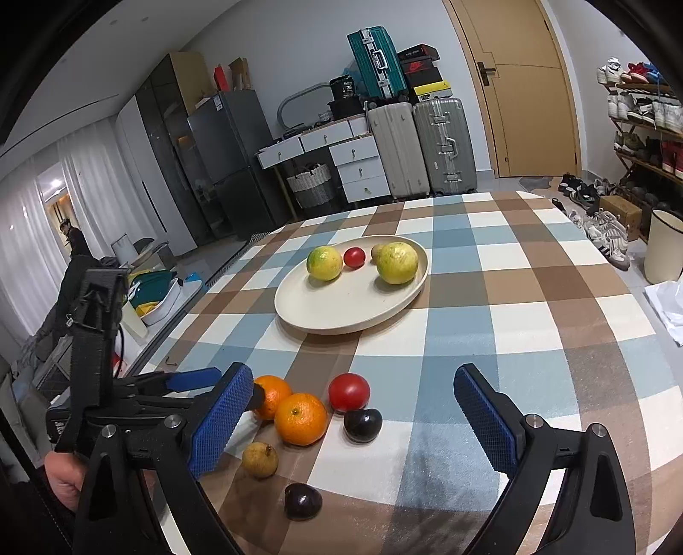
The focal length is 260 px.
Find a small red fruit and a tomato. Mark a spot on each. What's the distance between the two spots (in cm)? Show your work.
Small red fruit: pixel (354, 257), depth ~ 36.4 cm
Tomato: pixel (349, 390), depth ~ 18.6 cm
Offset across the image ~ 12.4 cm
Depth offset = 36.4 - 18.6 = 17.8 cm
Total distance = sqrt(offset across the image**2 + depth offset**2) = sqrt(12.4**2 + 17.8**2) = 21.7 cm
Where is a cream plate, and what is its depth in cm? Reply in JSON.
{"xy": [359, 299], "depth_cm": 31.3}
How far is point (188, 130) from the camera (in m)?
1.999
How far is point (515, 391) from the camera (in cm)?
16.4
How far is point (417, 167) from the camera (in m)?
1.727
